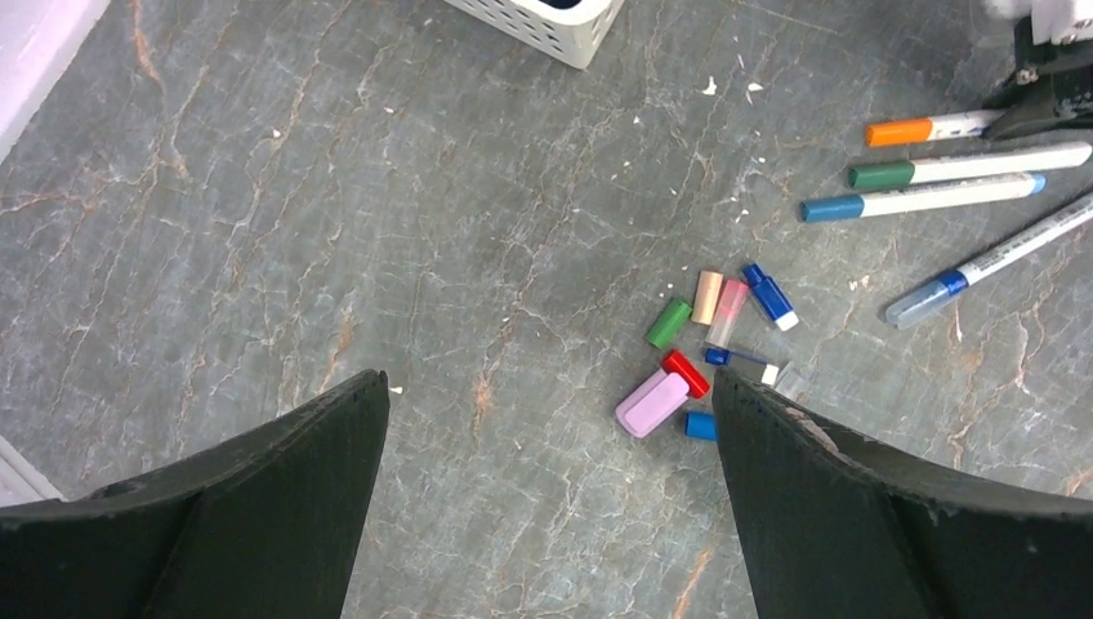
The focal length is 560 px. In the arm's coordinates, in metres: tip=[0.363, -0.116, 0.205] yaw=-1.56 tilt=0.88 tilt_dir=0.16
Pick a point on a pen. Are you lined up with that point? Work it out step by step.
Pen: at (931, 297)
Spot straight below the gripper: (606, 336)
Gap right in the picture: about 0.180 m
Gap up in the picture: about 0.023 m
Picture right, in the arm's axes = (cos(yaw), sin(yaw)) = (cos(-1.56), sin(-1.56)) = (0.011, -1.000)
Picture up, in the arm's axes = (-sin(yaw), cos(yaw)) = (1.000, 0.011)
Move = gap right * picture right + gap up * picture up = 0.180 * (0.011, -1.000) + 0.023 * (1.000, 0.011) = (0.025, -0.180) m
Target = tip + move = (0.363, -0.116) + (0.025, -0.180) = (0.388, -0.296) m
Distance to move = sqrt(0.025^2 + (-0.180)^2) = 0.182 m
Lined up (within 0.02 m)? 0.182 >= 0.02, so no
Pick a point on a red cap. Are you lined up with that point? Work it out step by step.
Red cap: at (673, 364)
Spot straight below the gripper: (606, 336)
Gap right in the picture: about 0.040 m
Gap up in the picture: about -0.015 m
Picture right, in the arm's axes = (cos(yaw), sin(yaw)) = (cos(-1.56), sin(-1.56)) = (0.011, -1.000)
Picture up, in the arm's axes = (-sin(yaw), cos(yaw)) = (1.000, 0.011)
Move = gap right * picture right + gap up * picture up = 0.040 * (0.011, -1.000) + (-0.015) * (1.000, 0.011) = (-0.015, -0.040) m
Target = tip + move = (0.363, -0.116) + (-0.015, -0.040) = (0.348, -0.156) m
Distance to move = sqrt((-0.015)^2 + (-0.040)^2) = 0.043 m
Lined up (within 0.02 m)? 0.043 >= 0.02, so no
